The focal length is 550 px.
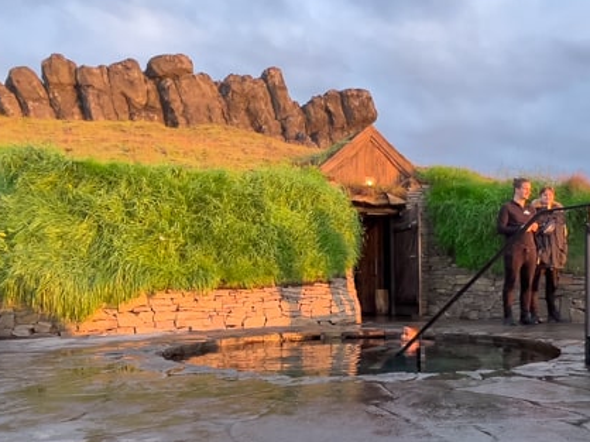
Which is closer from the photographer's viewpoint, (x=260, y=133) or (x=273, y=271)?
(x=273, y=271)

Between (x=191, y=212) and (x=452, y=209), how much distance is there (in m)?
5.52

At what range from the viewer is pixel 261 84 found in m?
58.7

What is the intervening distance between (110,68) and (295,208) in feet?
164

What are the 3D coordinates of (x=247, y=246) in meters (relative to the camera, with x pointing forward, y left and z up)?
(9.57, 0.77, -0.46)

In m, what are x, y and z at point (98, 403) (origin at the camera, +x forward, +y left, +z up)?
(3.40, 1.17, -1.11)

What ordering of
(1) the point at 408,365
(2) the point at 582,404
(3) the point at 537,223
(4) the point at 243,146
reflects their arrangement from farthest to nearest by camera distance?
(4) the point at 243,146
(3) the point at 537,223
(1) the point at 408,365
(2) the point at 582,404

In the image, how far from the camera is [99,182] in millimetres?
9272

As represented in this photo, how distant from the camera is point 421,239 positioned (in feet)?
38.2

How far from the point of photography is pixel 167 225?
925 cm

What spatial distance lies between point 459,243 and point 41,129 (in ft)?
117

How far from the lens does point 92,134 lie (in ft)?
127

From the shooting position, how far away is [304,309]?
983 cm

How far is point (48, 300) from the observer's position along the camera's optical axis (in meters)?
8.36

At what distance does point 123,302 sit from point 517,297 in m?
7.06

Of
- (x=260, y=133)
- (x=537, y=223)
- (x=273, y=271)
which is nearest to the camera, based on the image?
(x=537, y=223)

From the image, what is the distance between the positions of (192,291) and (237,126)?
47653mm

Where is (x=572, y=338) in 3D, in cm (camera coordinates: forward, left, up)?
(608, -332, -140)

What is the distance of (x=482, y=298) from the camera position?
10.7m

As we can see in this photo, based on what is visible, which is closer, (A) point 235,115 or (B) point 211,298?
(B) point 211,298

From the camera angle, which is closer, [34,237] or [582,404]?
[582,404]

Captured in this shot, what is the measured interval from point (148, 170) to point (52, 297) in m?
2.48

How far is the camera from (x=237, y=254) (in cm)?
946
